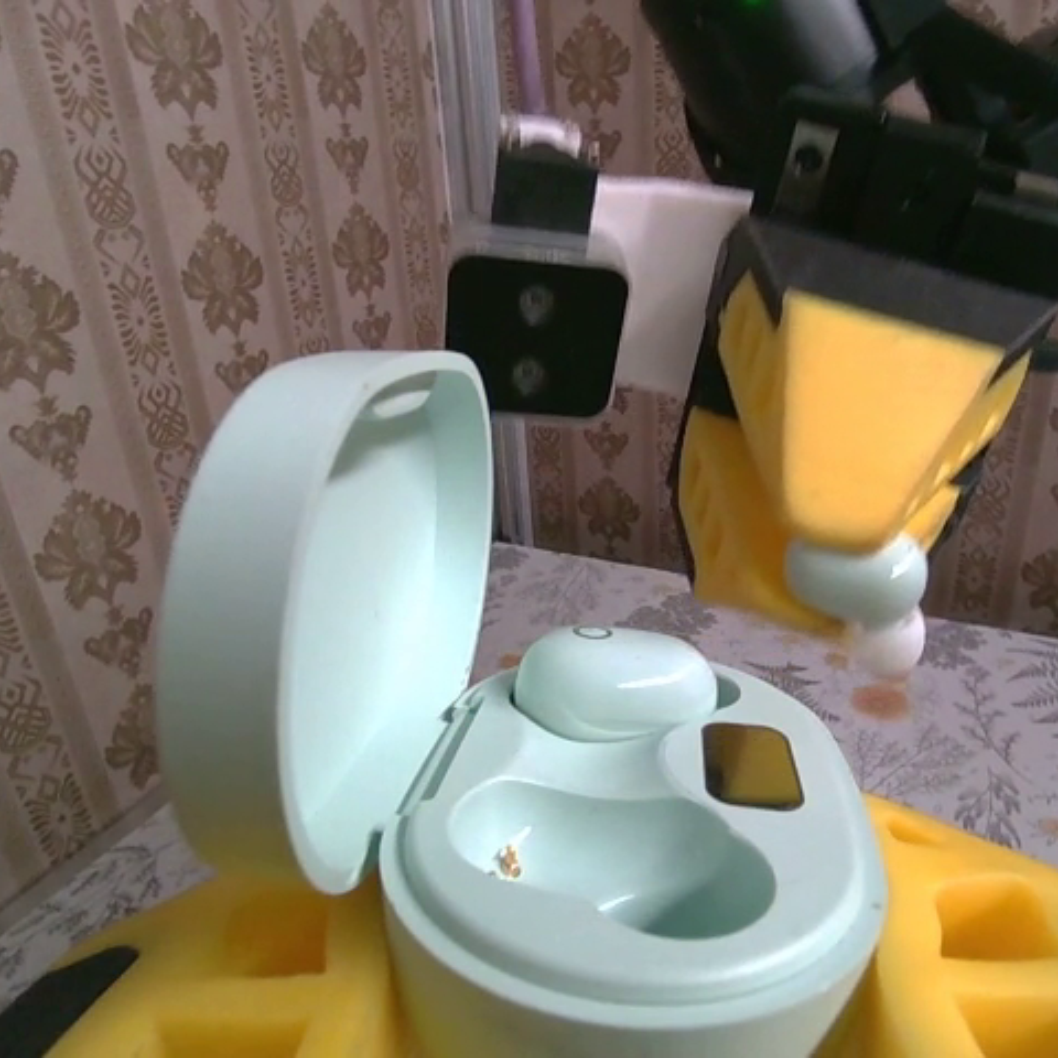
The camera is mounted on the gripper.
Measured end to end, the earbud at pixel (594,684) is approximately 20 mm.
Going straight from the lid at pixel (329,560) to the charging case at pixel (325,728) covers 14 mm.
